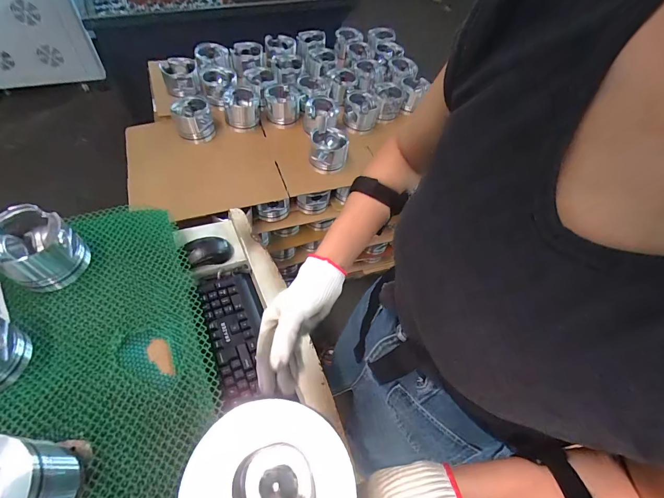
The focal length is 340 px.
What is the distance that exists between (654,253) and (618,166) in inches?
1.85

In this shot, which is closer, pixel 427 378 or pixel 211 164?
pixel 427 378

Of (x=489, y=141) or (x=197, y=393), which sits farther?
(x=197, y=393)

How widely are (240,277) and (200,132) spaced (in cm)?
55.5

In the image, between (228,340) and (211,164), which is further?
(211,164)

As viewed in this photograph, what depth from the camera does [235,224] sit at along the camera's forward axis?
78.8 cm

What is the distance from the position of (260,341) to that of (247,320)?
286mm

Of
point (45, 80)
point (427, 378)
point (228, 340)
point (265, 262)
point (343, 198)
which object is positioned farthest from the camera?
point (45, 80)

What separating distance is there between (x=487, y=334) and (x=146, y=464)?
47.8 centimetres

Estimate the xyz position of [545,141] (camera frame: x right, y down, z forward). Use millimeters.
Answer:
(126, -64, 203)

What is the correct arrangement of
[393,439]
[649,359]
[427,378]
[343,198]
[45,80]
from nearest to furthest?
[649,359]
[427,378]
[393,439]
[343,198]
[45,80]

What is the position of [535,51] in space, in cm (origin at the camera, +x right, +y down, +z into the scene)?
(12.1, -11.7, 20.3)

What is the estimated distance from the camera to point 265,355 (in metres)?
0.396

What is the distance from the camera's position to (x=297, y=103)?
114.6cm

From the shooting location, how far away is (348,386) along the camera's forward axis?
773mm

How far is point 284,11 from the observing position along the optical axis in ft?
5.516

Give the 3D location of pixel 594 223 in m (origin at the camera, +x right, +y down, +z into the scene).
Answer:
(0.138, -0.014, 0.180)

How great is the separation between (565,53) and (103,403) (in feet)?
2.066

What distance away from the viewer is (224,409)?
1.675 feet

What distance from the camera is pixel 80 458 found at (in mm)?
447

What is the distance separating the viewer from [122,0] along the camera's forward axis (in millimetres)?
1636

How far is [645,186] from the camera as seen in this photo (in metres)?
0.166

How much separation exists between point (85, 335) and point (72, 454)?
169 mm
